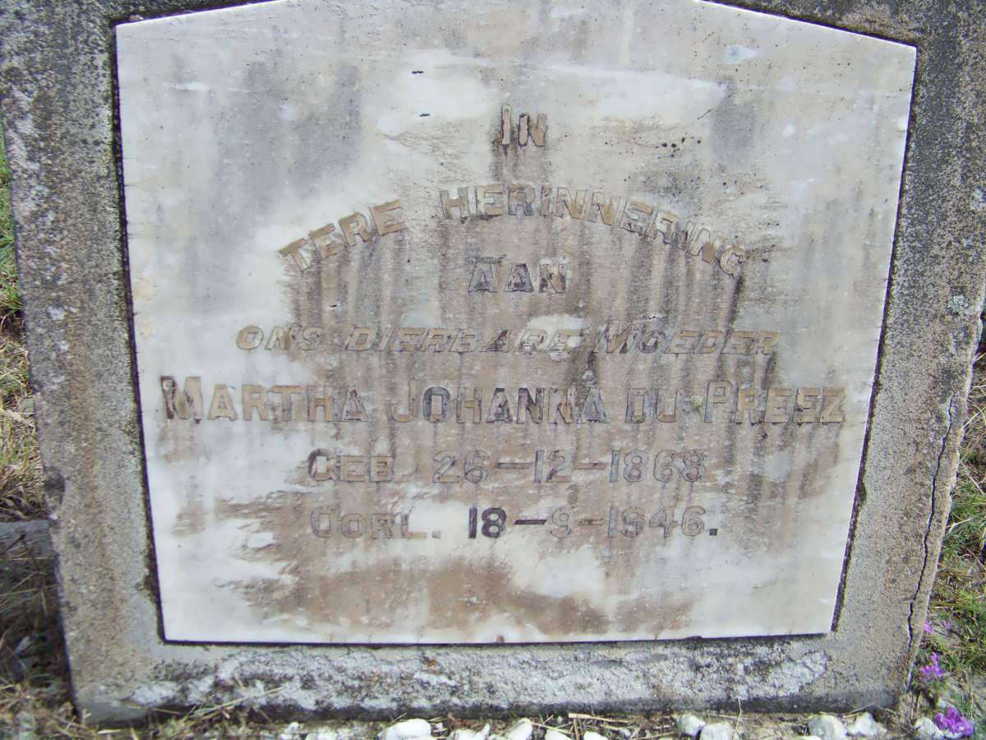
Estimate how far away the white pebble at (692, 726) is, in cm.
92.4
